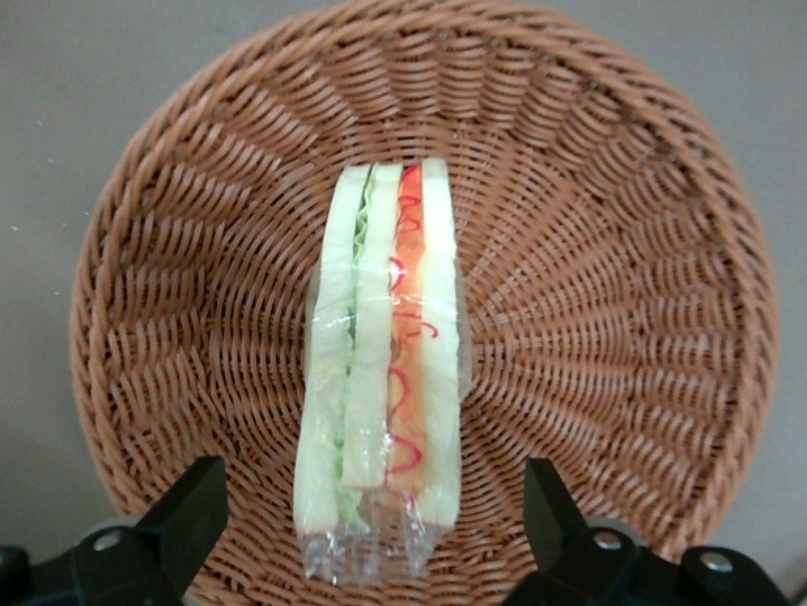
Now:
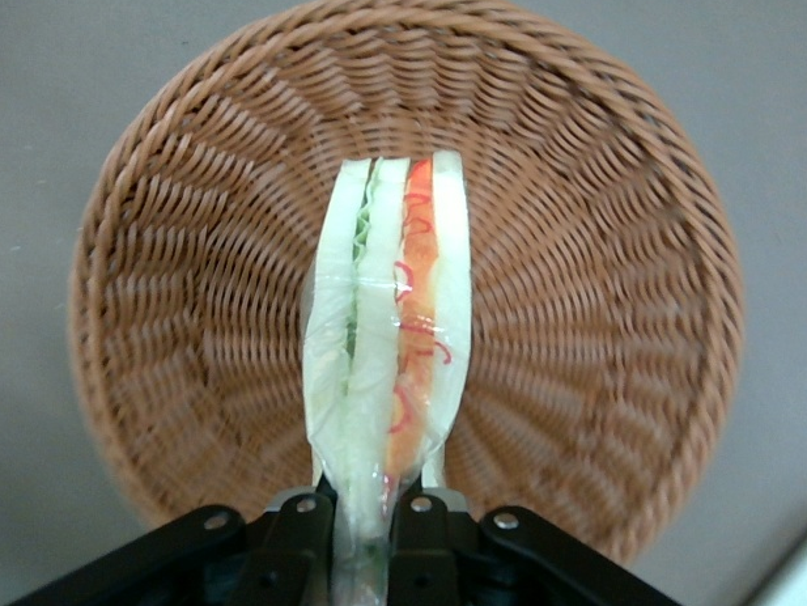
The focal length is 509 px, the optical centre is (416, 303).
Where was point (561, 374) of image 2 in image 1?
[578, 404]
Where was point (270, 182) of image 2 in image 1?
[297, 182]
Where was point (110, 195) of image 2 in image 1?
[130, 180]
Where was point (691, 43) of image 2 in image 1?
[732, 79]
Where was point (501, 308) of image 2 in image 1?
[525, 330]
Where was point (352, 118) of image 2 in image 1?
[388, 123]
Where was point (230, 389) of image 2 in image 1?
[233, 396]
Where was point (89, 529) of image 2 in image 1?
[64, 535]
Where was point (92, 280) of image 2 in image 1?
[101, 269]
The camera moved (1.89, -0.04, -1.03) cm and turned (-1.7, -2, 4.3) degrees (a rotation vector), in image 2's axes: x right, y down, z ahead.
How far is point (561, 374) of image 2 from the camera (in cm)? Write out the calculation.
Same point in image 1: (578, 404)
Lens distortion: small
Corrected for the turn = (578, 404) rotated by (1.7, 2, -4.3) degrees = (604, 376)
Parallax in x = 604 - 561 = 43 px
Pixels from centre = 604 - 416 = 188 px
Depth = (focal length * move right - pixels from centre * move ahead) / parallax = (509 * 1.89 - 188 * (-1.03)) / 43 = (962.01 - (-193.64)) / 43 = 1155.65 / 43 = 26.9 cm
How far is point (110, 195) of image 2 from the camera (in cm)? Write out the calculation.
Same point in image 1: (130, 180)
Lens distortion: small
Corrected for the turn = (130, 180) rotated by (1.7, 2, -4.3) degrees = (142, 187)
Parallax in x = 142 - 110 = 32 px
Pixels from centre = 142 - 416 = -274 px
Depth = (focal length * move right - pixels from centre * move ahead) / parallax = (509 * 1.89 - (-274) * (-1.03)) / 32 = (962.01 - 282.22) / 32 = 679.79 / 32 = 21.2 cm
